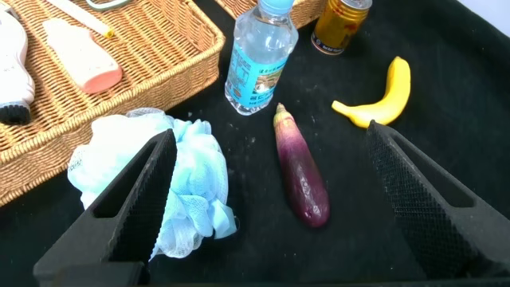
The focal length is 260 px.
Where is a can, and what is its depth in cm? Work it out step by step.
Pixel: (339, 29)
Endpoints: (322, 13), (356, 30)
Apparent size = √((356 − 322)² + (30 − 13)²) = 38 px
Physical size ≈ 6.1 cm
Distance = focal length × physical size ÷ apparent size = 260 × 6.1 ÷ 38 = 41.7 cm
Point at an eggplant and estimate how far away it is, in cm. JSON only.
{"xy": [303, 175], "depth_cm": 29.6}
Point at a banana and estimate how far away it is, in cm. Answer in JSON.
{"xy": [397, 92], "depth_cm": 39.7}
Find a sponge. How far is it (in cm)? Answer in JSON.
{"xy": [191, 191], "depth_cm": 21.1}
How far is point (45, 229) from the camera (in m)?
0.254
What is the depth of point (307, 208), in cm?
28.4
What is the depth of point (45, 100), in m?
0.303
